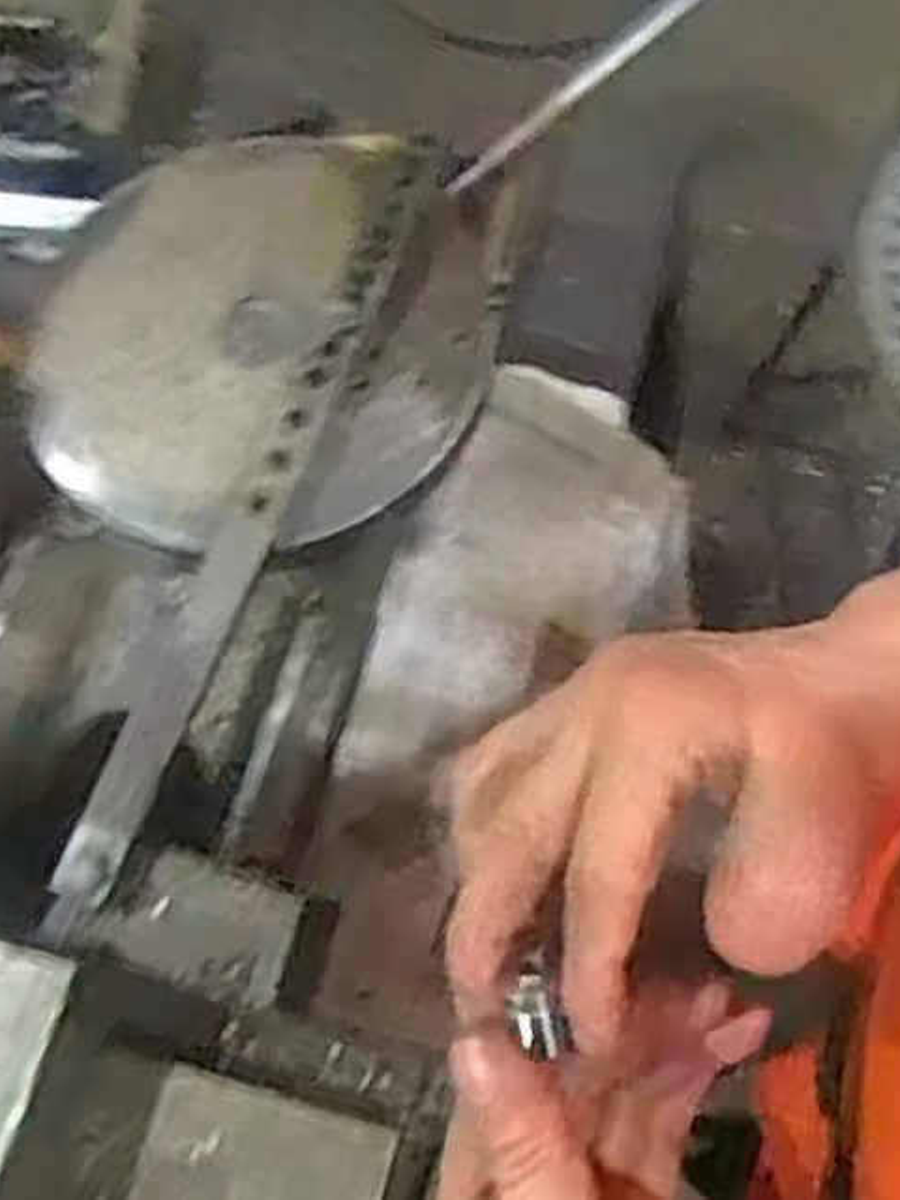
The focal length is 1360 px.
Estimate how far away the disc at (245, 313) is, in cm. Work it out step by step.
Endpoints: (27, 342), (500, 342)
True size ≈ 19.3 cm
Size in pixels = 500 − 27 = 473 px
Depth = focal length × true size ÷ size in pixels = 1360 × 19.3 ÷ 473 = 55.5 cm
